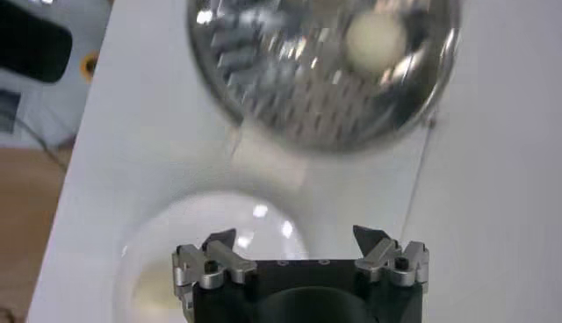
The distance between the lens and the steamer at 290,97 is 34.9 cm.
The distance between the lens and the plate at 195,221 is 45.7 cm.
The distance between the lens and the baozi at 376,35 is 33.5 cm.
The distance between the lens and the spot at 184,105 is 45.4 cm.
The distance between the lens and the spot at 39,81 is 82.8 cm.
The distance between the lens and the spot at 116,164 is 43.3 cm.
